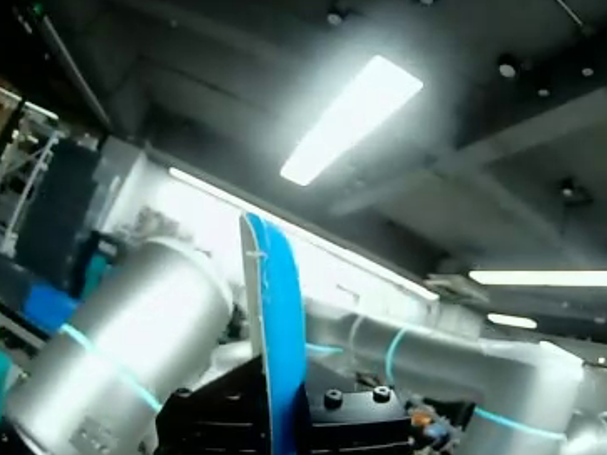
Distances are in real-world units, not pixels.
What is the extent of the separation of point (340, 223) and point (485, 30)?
3.412 meters

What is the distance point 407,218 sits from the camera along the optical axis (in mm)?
4353

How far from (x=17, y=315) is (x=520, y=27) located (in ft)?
9.484

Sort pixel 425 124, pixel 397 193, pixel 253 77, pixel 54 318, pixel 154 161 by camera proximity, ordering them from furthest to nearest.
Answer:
pixel 154 161, pixel 397 193, pixel 253 77, pixel 425 124, pixel 54 318

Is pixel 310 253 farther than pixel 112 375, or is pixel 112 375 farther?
pixel 310 253

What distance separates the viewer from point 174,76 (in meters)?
3.517

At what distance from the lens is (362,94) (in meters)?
1.829

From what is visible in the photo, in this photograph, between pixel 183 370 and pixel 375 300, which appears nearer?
pixel 183 370

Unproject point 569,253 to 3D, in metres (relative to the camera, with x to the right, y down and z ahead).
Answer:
(2.902, 0.262, 3.049)

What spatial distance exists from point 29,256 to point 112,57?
9.437 ft

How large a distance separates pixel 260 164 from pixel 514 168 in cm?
322.3

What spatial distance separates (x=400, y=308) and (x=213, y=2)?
4.858 meters

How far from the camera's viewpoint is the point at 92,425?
0.161 meters

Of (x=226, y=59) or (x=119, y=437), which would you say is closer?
(x=119, y=437)

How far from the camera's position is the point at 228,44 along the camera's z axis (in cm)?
275.2

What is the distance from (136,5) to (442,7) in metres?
2.649

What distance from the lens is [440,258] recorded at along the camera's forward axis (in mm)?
5007

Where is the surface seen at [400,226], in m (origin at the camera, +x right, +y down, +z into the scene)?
(1.383, -0.014, 4.921)

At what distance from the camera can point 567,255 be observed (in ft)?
10.135

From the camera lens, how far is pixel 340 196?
432.1cm

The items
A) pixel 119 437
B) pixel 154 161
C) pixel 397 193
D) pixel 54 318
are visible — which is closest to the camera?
pixel 119 437

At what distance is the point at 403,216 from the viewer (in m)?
4.349

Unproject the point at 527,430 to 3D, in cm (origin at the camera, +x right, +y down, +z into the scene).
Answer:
(23.5, 20.6, 26.6)
